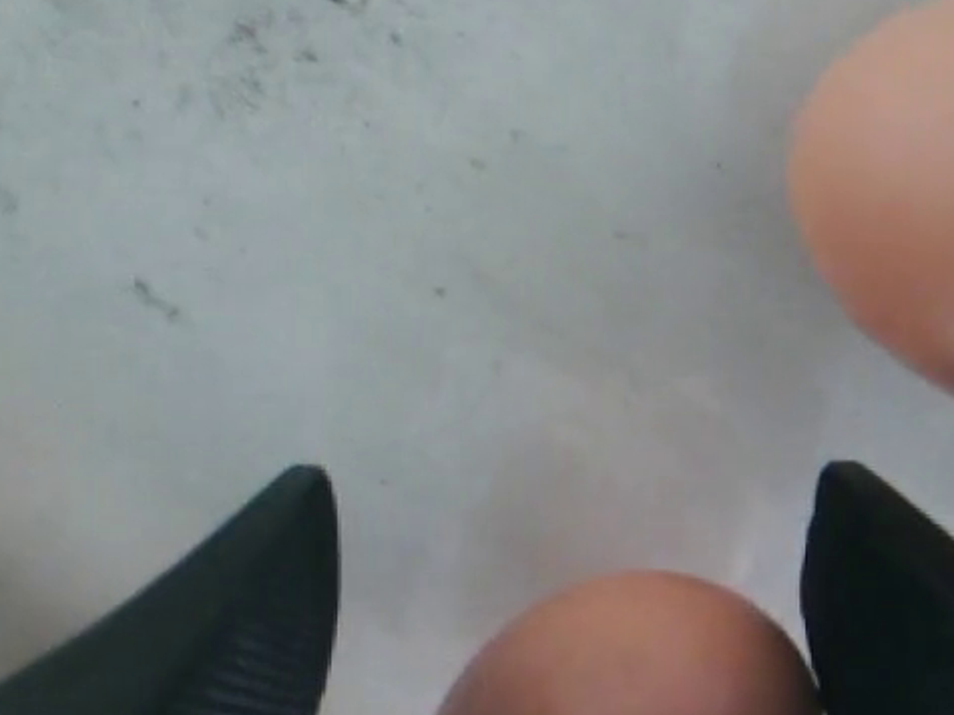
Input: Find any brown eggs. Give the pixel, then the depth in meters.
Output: <631, 687>, 0.099 metres
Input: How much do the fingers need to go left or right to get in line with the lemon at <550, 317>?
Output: There isn't a lemon in this view.
